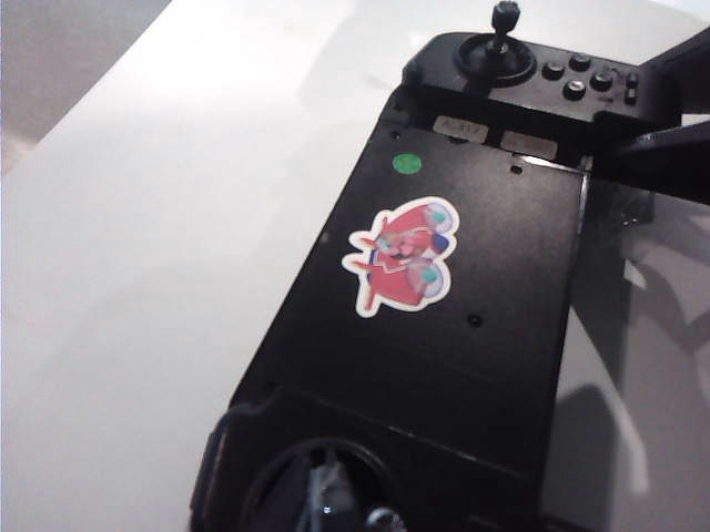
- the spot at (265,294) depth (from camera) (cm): 17.8
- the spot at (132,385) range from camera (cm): 15.7
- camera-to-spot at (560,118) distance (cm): 18.4
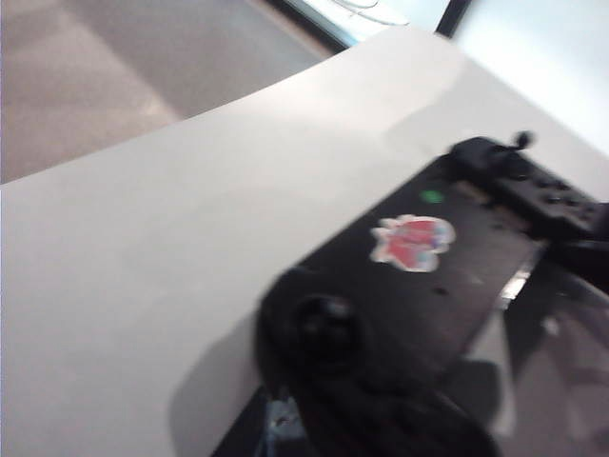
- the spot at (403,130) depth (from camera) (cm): 32.7
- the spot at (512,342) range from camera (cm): 23.7
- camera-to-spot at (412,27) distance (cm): 43.7
